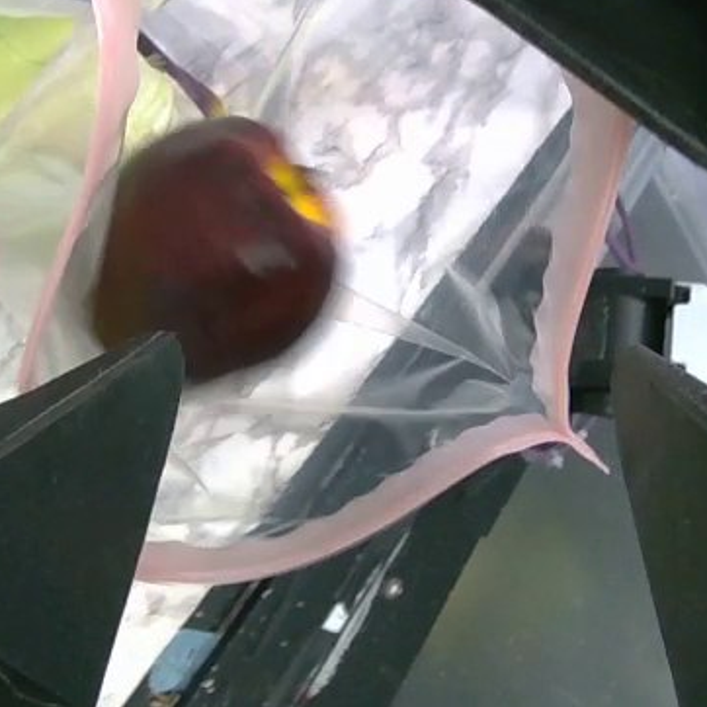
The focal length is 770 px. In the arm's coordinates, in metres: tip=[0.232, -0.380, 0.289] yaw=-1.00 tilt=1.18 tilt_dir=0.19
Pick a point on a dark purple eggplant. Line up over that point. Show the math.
Dark purple eggplant: pixel (213, 250)
Spot straight below the gripper: (223, 370)
Gap right in the image ≈ -0.009 m
Gap up in the image ≈ 0.029 m
Image right, in the arm's axes = (cos(yaw), sin(yaw)) = (cos(-1.00), sin(-1.00)) = (0.540, -0.841)
Image up, in the arm's axes = (-sin(yaw), cos(yaw)) = (0.841, 0.540)
Move = gap right * image right + gap up * image up = -0.009 * (0.540, -0.841) + 0.029 * (0.841, 0.540) = (0.020, 0.023) m
New position = tip + move = (0.232, -0.380) + (0.020, 0.023) = (0.252, -0.357) m
Length of the move = sqrt(0.020^2 + 0.023^2) = 0.030 m
Lined up before the move (within 0.02 m)? 0.030 >= 0.02, so no
